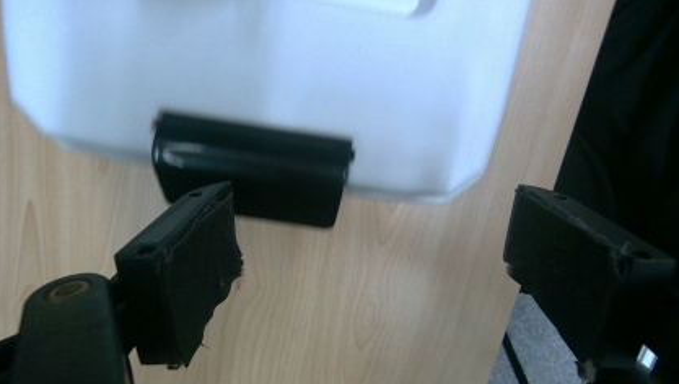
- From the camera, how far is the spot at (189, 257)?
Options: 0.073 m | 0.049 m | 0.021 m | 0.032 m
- 0.073 m
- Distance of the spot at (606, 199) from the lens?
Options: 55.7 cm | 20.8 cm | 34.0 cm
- 34.0 cm
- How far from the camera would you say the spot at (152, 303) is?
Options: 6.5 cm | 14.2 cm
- 6.5 cm
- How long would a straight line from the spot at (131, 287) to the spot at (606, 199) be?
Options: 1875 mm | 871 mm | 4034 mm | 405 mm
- 405 mm
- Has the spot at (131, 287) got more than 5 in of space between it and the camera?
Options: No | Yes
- No
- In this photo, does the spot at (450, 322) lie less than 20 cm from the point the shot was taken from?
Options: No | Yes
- No
